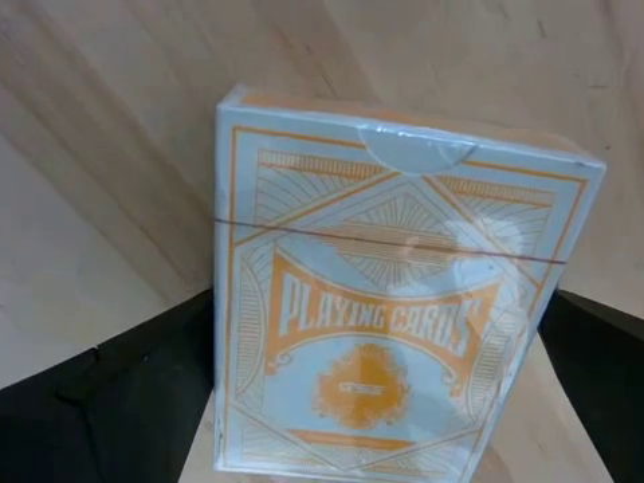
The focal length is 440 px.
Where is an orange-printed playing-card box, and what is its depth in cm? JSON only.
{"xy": [388, 269], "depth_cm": 7.7}
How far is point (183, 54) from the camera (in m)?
0.08
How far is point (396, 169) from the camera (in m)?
0.07
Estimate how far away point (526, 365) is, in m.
0.11
